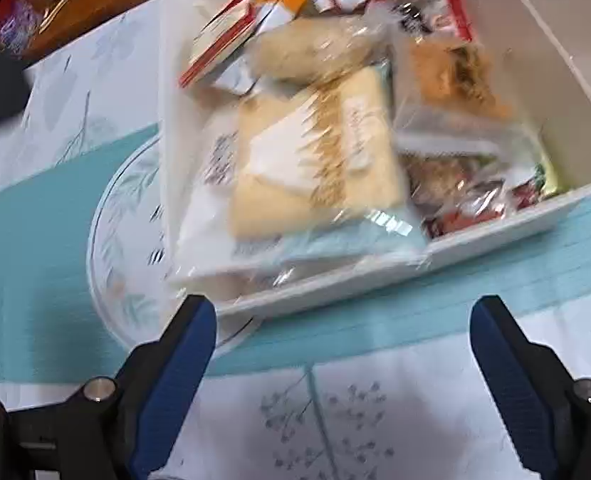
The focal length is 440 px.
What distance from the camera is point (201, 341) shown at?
10.8 cm

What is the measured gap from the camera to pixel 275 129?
243 millimetres

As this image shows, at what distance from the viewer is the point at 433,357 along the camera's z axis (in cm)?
25.4

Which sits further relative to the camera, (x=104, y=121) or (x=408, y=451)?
(x=104, y=121)

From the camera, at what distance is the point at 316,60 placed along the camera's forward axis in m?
0.25

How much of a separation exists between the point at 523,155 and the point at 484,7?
119 millimetres

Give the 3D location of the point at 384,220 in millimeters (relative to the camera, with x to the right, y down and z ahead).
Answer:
(42, -9, 203)

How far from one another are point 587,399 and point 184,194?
23.1 centimetres

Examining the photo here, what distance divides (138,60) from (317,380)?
37.0cm

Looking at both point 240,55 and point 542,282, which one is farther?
point 240,55

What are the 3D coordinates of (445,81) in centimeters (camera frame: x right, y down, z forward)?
(8.4, -8.9, 22.4)

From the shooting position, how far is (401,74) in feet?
0.76

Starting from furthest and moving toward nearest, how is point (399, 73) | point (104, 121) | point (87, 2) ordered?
point (87, 2), point (104, 121), point (399, 73)

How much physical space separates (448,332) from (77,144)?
398 millimetres

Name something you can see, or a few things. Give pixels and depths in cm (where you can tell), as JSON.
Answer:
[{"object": "white plastic bin", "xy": [577, 80], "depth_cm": 17.9}, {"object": "large pale yellow snack pack", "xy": [313, 152], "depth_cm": 22.5}, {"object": "round glass plate", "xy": [128, 223]}]

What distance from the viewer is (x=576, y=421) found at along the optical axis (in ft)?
0.22

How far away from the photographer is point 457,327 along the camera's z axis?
0.25 m

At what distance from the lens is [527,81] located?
0.783 ft
